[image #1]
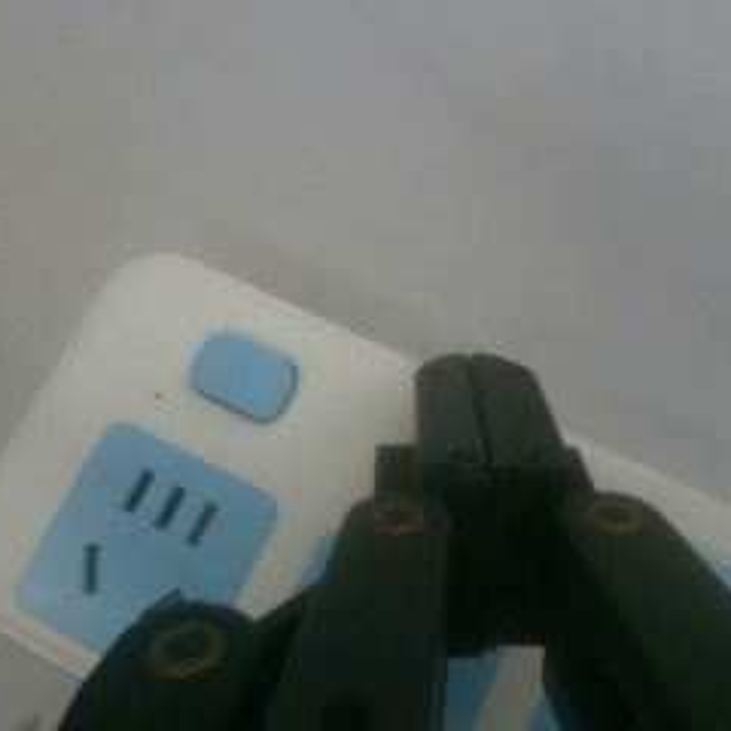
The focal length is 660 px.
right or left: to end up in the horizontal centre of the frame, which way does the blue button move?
right

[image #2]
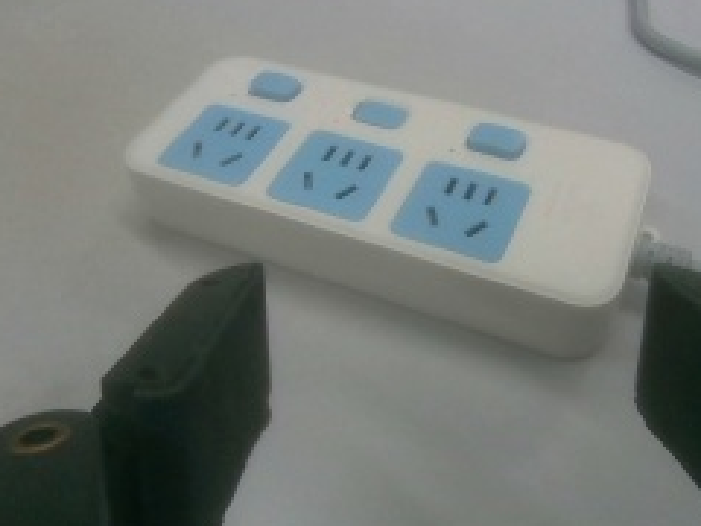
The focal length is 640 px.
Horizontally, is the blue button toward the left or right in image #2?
right

